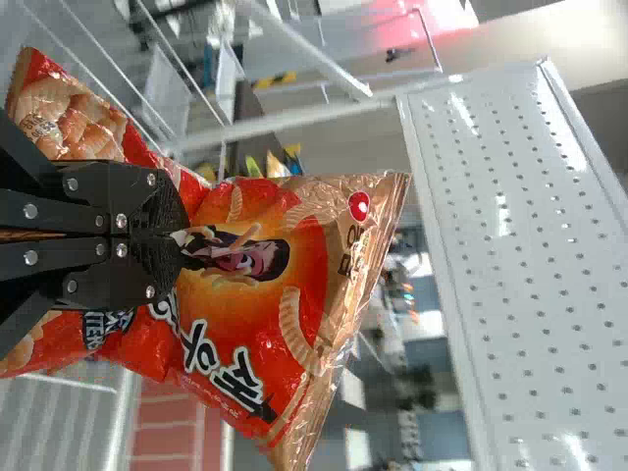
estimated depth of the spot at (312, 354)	0.161 meters.
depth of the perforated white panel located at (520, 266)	0.362 meters.
